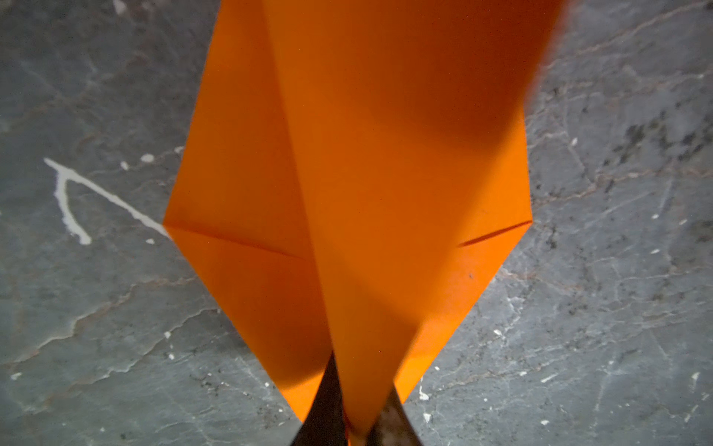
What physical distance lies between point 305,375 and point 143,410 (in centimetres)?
7.4

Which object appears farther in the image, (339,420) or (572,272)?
(572,272)

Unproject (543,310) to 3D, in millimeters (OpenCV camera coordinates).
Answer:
(71, 35, 94)

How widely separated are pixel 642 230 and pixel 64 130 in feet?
0.598

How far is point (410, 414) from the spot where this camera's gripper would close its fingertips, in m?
0.043

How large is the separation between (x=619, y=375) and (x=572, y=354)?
1.06 inches

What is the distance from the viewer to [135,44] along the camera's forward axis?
0.208 ft

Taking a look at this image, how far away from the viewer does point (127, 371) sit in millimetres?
96

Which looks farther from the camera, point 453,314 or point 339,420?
point 453,314

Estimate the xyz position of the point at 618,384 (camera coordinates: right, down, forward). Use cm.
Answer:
(11.4, 7.0, 10.8)

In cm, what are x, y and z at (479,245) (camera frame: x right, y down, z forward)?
(4.1, 1.1, 8.3)

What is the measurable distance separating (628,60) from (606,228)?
0.048 metres

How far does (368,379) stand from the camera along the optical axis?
76mm

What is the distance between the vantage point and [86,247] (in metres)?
0.080

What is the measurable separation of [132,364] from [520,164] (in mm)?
153

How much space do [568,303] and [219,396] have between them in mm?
141

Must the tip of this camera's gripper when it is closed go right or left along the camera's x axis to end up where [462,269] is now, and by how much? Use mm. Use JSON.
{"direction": "right", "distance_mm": 37}

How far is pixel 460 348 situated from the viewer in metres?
0.098

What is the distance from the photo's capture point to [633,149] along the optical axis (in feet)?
0.250

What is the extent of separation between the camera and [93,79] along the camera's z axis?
6.5cm

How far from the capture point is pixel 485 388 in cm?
10.5

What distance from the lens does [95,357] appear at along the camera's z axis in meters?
0.093

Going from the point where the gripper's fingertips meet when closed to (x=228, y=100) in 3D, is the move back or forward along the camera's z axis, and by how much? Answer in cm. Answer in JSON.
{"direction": "back", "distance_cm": 2.6}

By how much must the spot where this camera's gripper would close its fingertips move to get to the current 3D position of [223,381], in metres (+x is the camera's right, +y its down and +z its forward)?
(-0.052, 0.012, 0.005)
